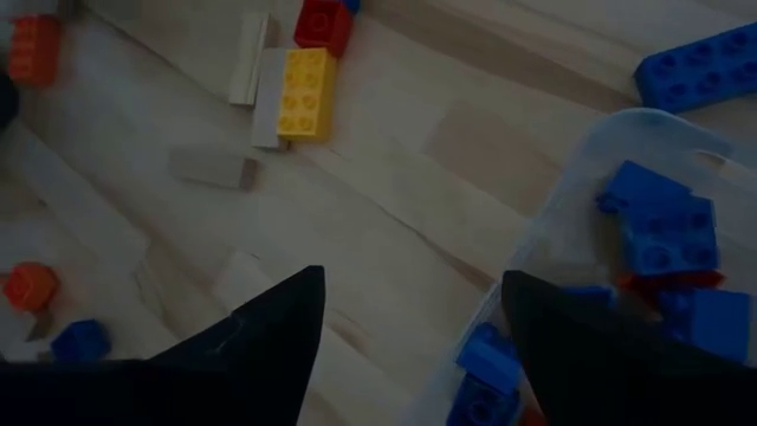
A crop window is centered on the red block at column 324, row 23. To re-center it on the small blue block at column 79, row 344, which way should it slide, right or left?
A) right B) left
Answer: B)
Which direction, left or right in the image, do you nudge the larger blue block at column 700, row 72 to move it farther from the red block at column 324, row 23?
A) right B) left
Answer: A)
Sweeping your gaze from the left side of the picture, which of the larger blue block at column 700, row 72 or the small blue block at column 79, row 344 would you notice later?
A) the small blue block B) the larger blue block
Answer: B)
